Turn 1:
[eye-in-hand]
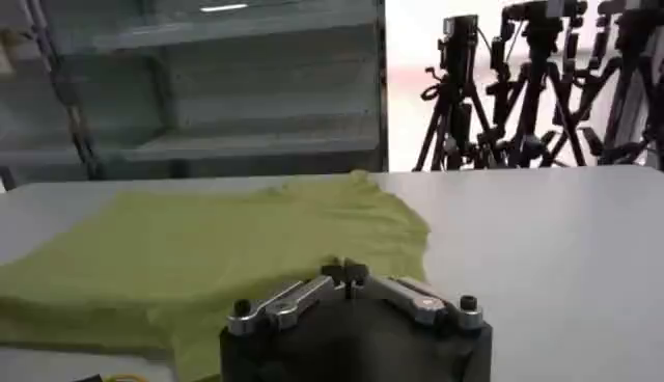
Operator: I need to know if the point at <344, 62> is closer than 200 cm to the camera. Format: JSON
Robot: {"estimate": true}
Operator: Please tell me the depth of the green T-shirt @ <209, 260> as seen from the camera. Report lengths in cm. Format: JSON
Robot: {"estimate_cm": 40.2}
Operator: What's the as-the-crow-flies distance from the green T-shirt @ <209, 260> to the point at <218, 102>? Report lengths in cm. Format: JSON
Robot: {"estimate_cm": 121.3}
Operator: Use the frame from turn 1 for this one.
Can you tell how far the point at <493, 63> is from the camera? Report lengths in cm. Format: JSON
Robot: {"estimate_cm": 107.1}
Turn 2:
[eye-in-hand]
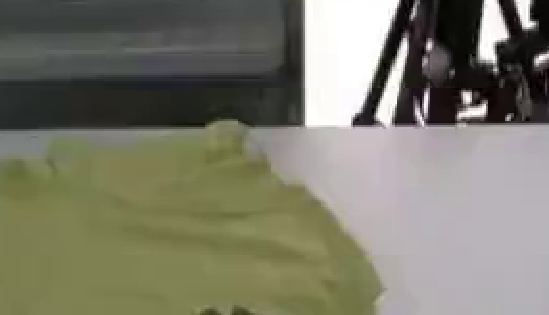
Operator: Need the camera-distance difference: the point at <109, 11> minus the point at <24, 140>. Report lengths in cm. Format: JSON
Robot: {"estimate_cm": 70.2}
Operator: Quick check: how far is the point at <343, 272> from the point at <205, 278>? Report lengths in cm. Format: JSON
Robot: {"estimate_cm": 6.9}
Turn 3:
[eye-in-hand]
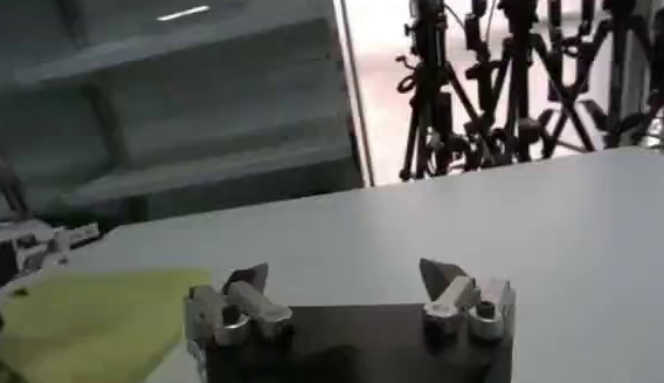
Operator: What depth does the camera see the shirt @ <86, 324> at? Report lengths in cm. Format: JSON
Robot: {"estimate_cm": 40.4}
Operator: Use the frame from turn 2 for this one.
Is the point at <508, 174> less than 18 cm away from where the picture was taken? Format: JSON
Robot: {"estimate": false}
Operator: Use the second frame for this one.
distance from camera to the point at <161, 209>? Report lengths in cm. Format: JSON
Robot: {"estimate_cm": 41.5}
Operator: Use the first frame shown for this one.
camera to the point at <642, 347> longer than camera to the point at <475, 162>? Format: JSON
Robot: {"estimate": false}
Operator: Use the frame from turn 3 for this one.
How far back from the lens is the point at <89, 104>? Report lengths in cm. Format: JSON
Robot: {"estimate_cm": 136.9}
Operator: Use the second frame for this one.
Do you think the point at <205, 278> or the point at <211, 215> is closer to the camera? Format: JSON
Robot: {"estimate": "point at <205, 278>"}
